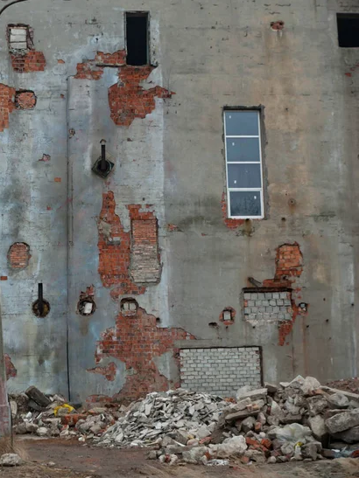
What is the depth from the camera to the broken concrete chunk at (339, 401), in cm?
1266.4
